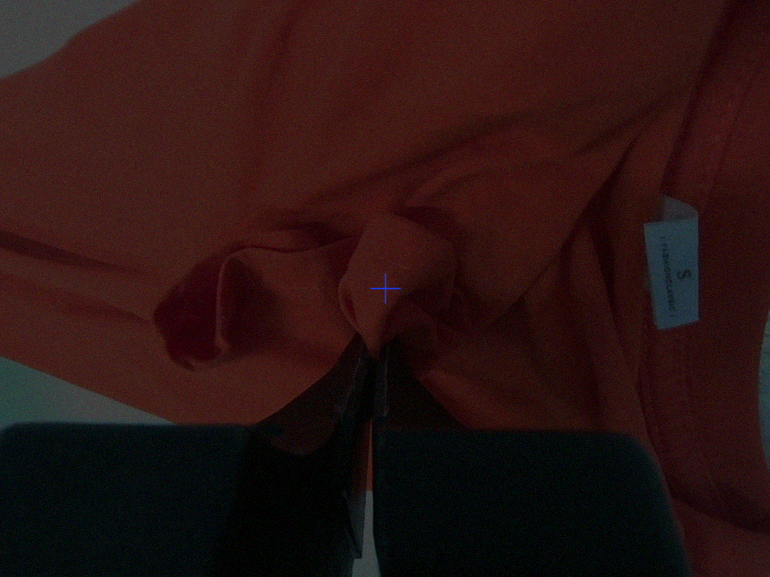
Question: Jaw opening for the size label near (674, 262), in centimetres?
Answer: 1.2

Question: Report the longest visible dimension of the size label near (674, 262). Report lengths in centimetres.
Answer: 3.2

